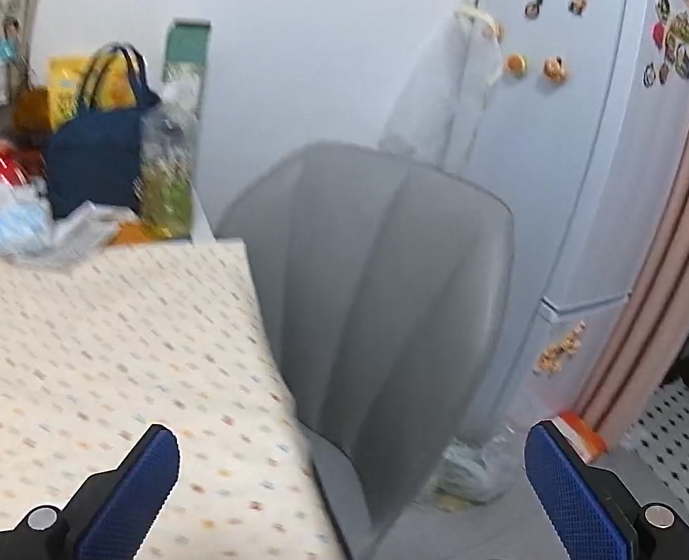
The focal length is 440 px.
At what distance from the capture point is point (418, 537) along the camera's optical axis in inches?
38.60

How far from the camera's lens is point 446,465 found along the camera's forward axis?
1.019 m

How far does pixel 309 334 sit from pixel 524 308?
2.023 ft

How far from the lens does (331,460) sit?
67.4cm

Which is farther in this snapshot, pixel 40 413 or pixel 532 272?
pixel 532 272

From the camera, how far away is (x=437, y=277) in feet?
1.832

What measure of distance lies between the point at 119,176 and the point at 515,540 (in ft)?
4.190

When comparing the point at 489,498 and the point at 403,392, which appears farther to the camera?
the point at 489,498

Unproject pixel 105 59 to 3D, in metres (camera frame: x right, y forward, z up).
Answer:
(-0.432, 0.634, 0.407)

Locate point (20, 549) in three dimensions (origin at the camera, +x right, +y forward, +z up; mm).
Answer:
(-59, 50, -47)

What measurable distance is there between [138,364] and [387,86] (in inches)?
38.97

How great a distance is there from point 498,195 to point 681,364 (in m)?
1.865

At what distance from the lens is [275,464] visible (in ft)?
1.042

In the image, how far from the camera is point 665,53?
2.268 ft

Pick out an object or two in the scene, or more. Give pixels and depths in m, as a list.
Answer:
- navy bag (95,163): 0.603 m
- grey chair (378,290): 0.630 m
- desk (17,389): 0.317 m

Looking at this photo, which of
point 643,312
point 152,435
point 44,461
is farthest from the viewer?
point 643,312

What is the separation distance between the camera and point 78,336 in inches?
15.77

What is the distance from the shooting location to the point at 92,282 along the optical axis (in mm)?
492
